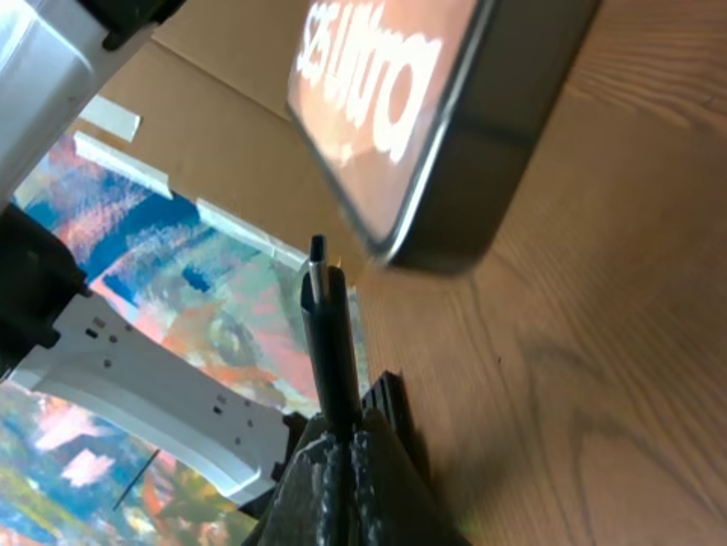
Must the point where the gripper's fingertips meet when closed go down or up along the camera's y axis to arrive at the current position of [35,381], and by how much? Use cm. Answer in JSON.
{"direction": "down", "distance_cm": 3.7}

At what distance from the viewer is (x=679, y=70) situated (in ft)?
1.472

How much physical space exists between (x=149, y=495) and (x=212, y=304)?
61.3 centimetres

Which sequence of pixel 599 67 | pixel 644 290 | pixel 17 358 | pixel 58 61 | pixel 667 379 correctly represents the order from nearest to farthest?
pixel 58 61 < pixel 17 358 < pixel 667 379 < pixel 644 290 < pixel 599 67

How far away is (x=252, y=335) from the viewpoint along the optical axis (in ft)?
3.323

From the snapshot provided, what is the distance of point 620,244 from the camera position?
410mm

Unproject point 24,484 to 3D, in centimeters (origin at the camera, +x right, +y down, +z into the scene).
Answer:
(-84.9, 53.1, 117.3)

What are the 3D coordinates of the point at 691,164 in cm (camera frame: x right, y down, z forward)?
(25.0, -8.3, 38.8)

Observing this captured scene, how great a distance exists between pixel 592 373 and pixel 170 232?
2.487 ft

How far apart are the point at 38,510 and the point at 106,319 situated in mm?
1228

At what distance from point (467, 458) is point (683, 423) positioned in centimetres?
19.0

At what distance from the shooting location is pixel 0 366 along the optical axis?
28.9 cm

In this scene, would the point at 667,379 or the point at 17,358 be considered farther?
the point at 667,379

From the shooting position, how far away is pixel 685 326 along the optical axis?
0.327 m

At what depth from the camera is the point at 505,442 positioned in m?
0.414

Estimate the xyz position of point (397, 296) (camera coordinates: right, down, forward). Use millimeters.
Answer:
(50, 35, 749)

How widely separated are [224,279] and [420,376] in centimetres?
51.1

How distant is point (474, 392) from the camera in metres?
0.481

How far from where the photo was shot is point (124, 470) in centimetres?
117.6

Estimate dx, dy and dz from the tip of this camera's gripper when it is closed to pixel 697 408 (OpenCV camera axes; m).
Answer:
(0.200, 0.045, 0.202)

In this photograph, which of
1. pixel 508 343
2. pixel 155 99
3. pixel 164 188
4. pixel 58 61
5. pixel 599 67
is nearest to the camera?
pixel 58 61

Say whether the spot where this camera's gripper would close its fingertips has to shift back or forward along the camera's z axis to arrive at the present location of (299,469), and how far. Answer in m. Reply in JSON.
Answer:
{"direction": "back", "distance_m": 0.020}

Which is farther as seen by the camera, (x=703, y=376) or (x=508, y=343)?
(x=508, y=343)

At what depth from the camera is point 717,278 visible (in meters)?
0.326

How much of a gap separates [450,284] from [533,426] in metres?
0.255

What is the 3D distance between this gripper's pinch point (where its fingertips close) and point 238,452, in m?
0.314

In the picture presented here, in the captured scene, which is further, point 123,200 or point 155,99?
point 123,200
